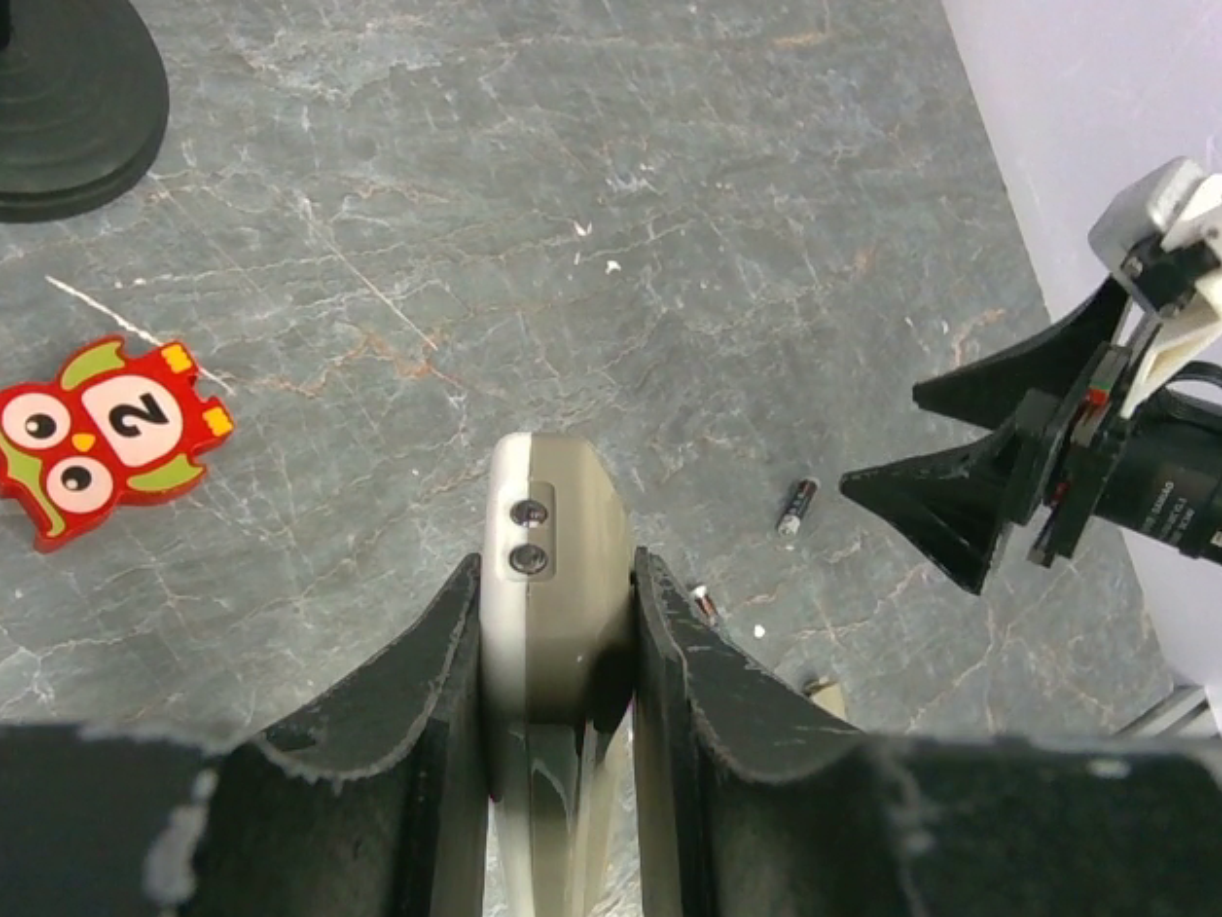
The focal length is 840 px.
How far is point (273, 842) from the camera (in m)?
0.043
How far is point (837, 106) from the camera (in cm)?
62.0
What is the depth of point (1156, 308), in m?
0.273
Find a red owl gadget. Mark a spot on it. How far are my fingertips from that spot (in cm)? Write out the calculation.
Where the fingertips would meet: at (564, 578), depth ≈ 14.9 cm
Red owl gadget: at (92, 439), depth ≈ 26.1 cm
Forward = object depth - fingertip depth = 26.1 - 14.9 = 11.2 cm
Right of the fingertips ≈ -15.0 cm
Down from the fingertips ≈ -2.9 cm
Distance = √(forward² + right² + down²) = √(11.2² + (-15.0)² + (-2.9)²) = 18.9 cm
